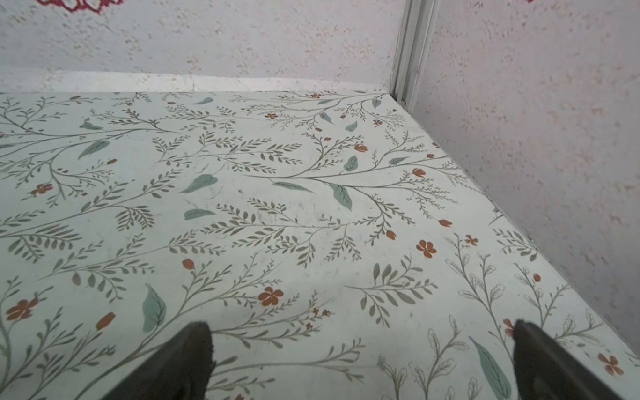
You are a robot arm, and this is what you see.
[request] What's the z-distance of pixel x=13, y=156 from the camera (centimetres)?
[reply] 32 cm
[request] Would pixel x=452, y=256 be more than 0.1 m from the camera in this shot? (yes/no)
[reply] Yes
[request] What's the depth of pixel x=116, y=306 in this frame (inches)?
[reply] 9 in
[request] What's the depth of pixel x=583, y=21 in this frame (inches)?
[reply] 10 in
